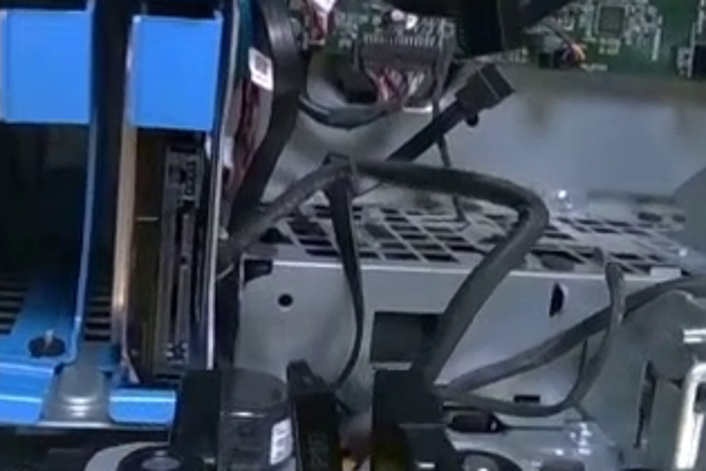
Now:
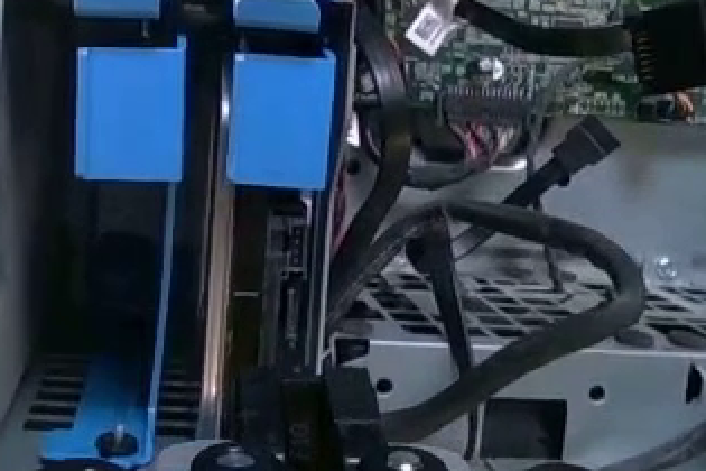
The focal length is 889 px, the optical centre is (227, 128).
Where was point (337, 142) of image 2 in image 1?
[223, 91]
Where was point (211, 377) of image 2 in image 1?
[120, 290]
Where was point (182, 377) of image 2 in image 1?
[105, 293]
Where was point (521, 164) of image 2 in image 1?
[428, 107]
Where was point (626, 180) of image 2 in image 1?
[531, 120]
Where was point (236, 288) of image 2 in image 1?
[139, 213]
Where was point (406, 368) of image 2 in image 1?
[306, 286]
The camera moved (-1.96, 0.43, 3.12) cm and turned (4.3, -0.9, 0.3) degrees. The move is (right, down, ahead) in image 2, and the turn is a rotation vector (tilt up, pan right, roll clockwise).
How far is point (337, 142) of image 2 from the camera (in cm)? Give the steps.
In image 1: (223, 91)
Lens distortion: small
With the camera's turn undone = (223, 91) rotated by (-4.3, 0.9, -0.3) degrees = (237, 158)
Shift in x = 237 - 337 = -100 px
Pixels from centre = 237 - 227 = 10 px
Depth = (focal length · move right - pixels from centre · move ahead) / shift = (889 · (-1.96) - 10 · 3.12) / (-100) = (-1742.44 - 31.2) / (-100) = -1773.64 / (-100) = 17.7 cm
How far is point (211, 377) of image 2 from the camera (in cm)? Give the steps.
In image 1: (120, 290)
Lens distortion: small
With the camera's turn undone = (120, 290) rotated by (-4.3, 0.9, -0.3) degrees = (134, 360)
Shift in x = 134 - 211 = -77 px
Pixels from centre = 134 - 227 = -93 px
Depth = (focal length · move right - pixels from centre · move ahead) / shift = (889 · (-1.96) - (-93) · 3.12) / (-77) = (-1742.44 - (-290.16)) / (-77) = -1452.28 / (-77) = 18.9 cm
